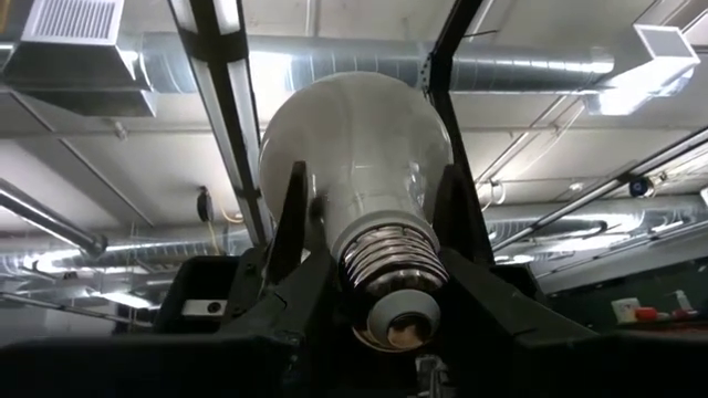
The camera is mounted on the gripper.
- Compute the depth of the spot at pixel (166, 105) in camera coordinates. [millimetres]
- 2617 mm
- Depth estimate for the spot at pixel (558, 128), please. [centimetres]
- 353 cm
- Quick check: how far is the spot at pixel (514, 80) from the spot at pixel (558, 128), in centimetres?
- 165 cm
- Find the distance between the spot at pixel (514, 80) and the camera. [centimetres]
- 223 cm
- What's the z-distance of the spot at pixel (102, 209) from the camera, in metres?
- 3.65 m
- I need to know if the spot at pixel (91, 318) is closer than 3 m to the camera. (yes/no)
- No
